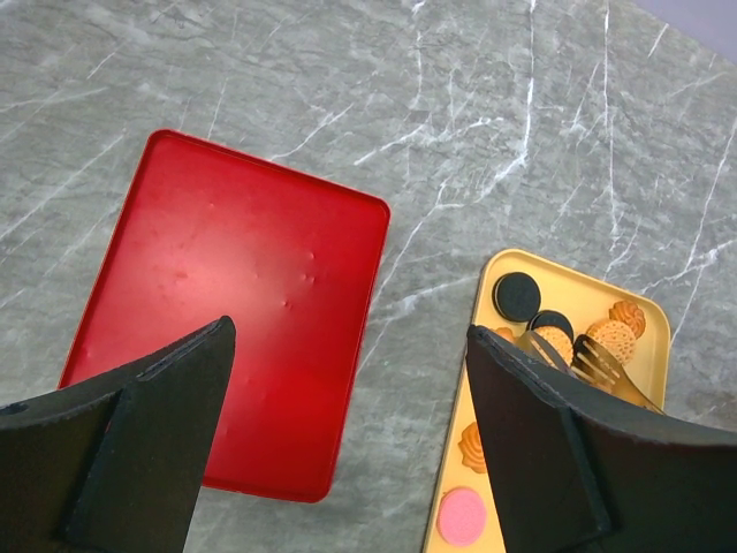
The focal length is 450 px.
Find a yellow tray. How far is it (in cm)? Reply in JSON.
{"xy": [584, 298], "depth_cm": 44.2}
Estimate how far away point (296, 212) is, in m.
0.374
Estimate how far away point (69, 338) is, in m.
0.312
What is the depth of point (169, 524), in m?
0.103
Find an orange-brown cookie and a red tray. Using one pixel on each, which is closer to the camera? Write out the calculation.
Orange-brown cookie: pixel (625, 311), depth ~ 44.4 cm
Red tray: pixel (259, 242), depth ~ 36.1 cm
Comparison: 36.1 < 44.4
Closer: red tray
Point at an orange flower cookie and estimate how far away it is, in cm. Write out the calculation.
Pixel: (469, 444)
Opposite edges: (466, 428), (475, 471)
Size in pixels = sqrt((475 - 466)**2 + (471 - 428)**2) = 44 px
Actual size ~ 3.6 cm
Distance = focal length * actual size / size in pixels = 450 * 3.6 / 44 = 36.8 cm
